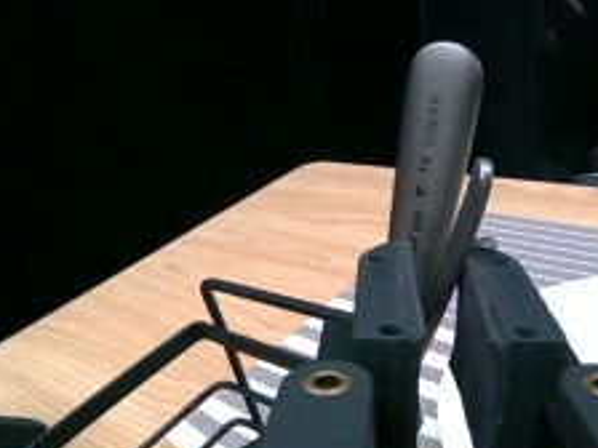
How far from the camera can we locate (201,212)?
1479 mm

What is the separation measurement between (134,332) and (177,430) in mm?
128

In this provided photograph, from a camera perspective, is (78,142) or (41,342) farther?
(78,142)

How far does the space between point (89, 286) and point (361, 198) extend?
0.905 metres

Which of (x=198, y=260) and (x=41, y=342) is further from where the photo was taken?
(x=198, y=260)

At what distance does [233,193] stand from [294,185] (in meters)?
0.920

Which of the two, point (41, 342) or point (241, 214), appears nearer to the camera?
point (41, 342)

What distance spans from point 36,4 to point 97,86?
0.576 ft

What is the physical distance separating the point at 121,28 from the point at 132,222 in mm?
408

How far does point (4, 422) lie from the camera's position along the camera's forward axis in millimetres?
334

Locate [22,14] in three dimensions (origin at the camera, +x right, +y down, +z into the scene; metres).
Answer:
(-0.486, -0.373, 1.136)

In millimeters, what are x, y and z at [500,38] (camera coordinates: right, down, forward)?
(507, -466, 1420)

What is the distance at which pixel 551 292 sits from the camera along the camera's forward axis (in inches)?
12.91

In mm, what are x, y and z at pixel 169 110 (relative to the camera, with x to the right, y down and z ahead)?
(-284, -254, 1380)

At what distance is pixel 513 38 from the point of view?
1402 mm

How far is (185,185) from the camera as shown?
143.7 cm

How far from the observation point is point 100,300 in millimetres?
501

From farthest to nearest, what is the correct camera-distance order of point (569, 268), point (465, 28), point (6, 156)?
point (465, 28), point (6, 156), point (569, 268)

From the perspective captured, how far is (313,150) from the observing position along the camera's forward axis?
5.201ft

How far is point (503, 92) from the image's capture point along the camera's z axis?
1.469m

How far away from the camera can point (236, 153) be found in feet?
5.010

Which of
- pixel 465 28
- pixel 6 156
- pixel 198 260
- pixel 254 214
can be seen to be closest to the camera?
pixel 198 260

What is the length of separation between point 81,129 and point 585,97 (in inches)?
56.09
